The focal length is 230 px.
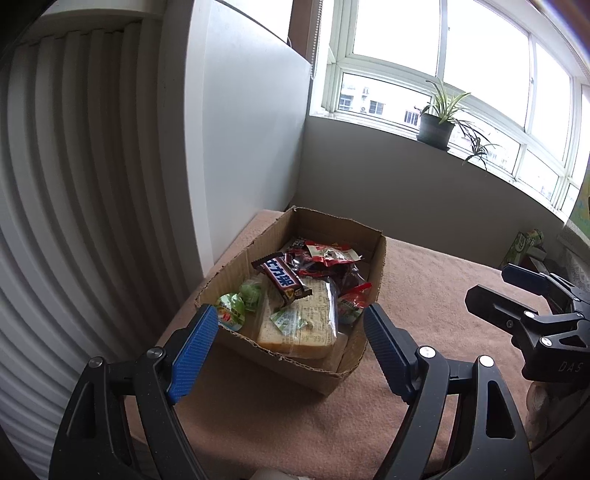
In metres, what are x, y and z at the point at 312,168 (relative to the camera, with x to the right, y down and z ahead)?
(0.085, -0.297, 0.841)

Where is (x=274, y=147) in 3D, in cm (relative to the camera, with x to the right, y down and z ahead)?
(-3.8, -23.5, 51.4)

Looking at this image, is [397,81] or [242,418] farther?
[397,81]

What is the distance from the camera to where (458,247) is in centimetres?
83.0

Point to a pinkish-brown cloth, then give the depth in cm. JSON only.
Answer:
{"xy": [424, 295], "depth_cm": 32.7}

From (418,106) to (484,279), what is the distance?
135.4cm

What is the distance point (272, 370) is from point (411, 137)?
2.843 feet

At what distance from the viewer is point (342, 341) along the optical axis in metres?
0.25

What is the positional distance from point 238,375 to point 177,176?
22.8cm

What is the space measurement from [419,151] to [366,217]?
1.135ft

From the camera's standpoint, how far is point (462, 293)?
13.12 inches

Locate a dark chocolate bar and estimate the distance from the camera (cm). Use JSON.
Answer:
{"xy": [282, 277], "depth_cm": 25.0}

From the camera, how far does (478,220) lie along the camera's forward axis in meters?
0.73

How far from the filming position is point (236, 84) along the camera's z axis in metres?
0.26

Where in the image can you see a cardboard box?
(363,255)

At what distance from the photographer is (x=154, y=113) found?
18.7 cm

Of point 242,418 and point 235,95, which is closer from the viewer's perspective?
point 242,418

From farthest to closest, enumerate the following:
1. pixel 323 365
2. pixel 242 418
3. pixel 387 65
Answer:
pixel 387 65, pixel 323 365, pixel 242 418

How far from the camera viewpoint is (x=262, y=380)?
8.01 inches

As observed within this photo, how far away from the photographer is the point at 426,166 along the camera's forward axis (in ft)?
2.32
